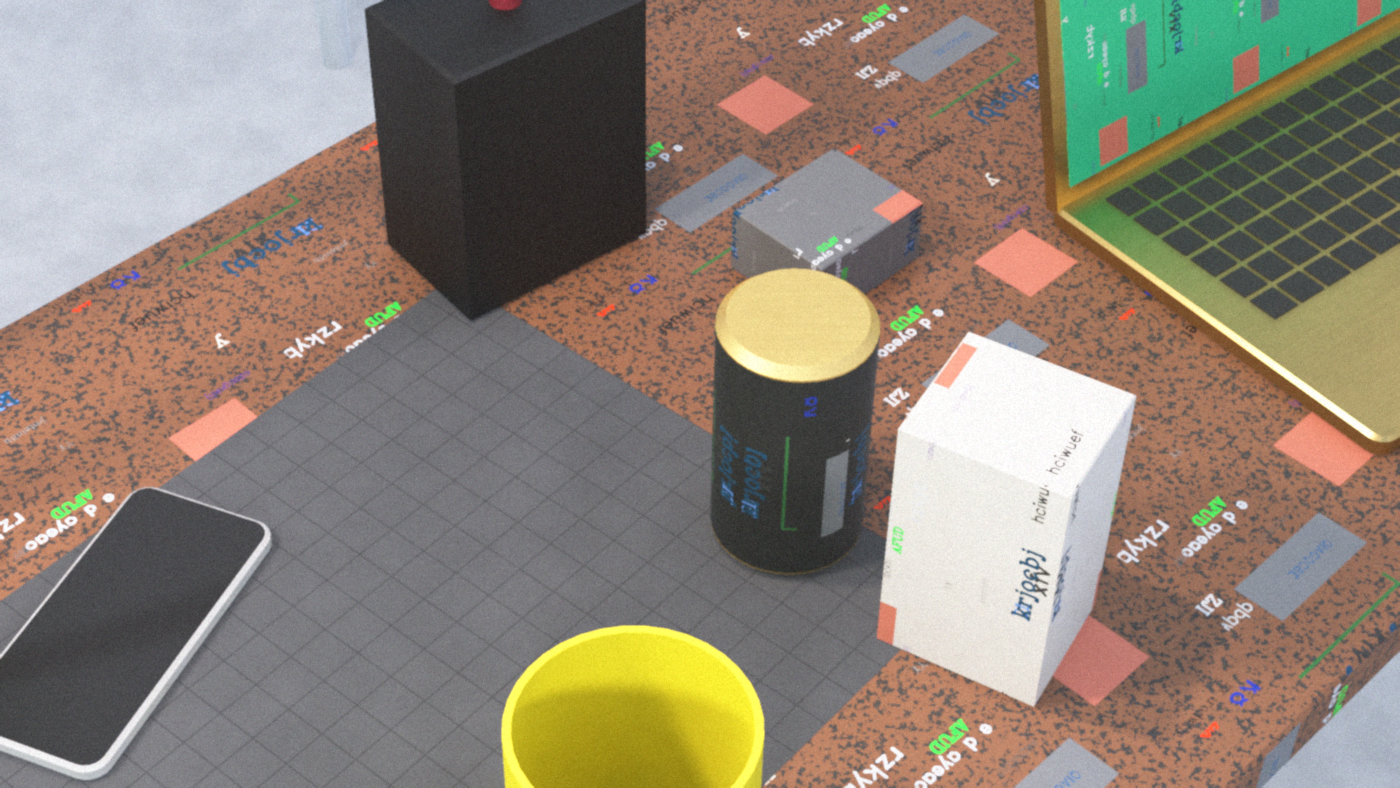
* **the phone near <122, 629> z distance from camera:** 978 mm
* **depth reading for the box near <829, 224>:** 1126 mm
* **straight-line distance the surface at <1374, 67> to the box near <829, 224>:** 338 mm
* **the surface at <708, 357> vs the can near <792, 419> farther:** the surface at <708, 357>
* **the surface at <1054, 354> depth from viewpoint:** 1117 mm
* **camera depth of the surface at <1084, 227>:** 1166 mm
